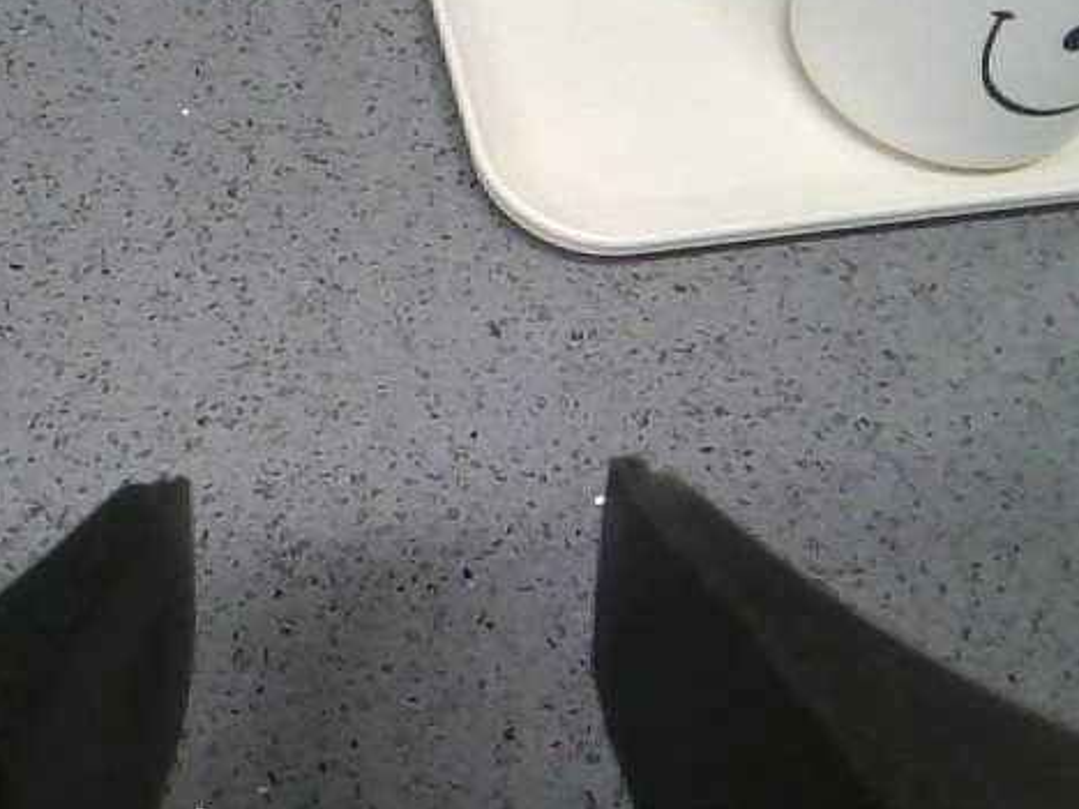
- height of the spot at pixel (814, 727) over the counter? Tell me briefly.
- Its height is 164 millimeters.
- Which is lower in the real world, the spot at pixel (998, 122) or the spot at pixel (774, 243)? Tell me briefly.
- The spot at pixel (774, 243) is lower.
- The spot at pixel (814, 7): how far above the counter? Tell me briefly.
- Its height is 25 millimeters.
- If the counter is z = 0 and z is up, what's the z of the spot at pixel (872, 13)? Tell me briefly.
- It's 40 millimeters up.
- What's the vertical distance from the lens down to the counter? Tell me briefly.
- The camera is at 240 millimeters.
